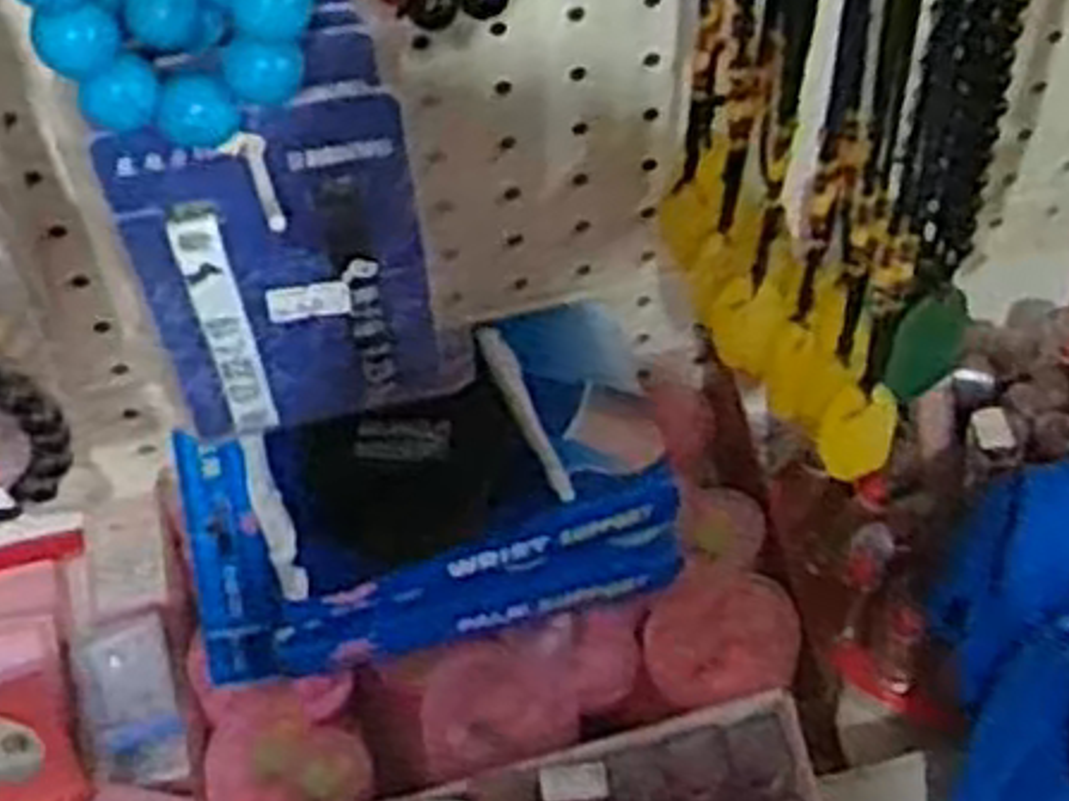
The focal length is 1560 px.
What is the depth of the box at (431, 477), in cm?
55.8
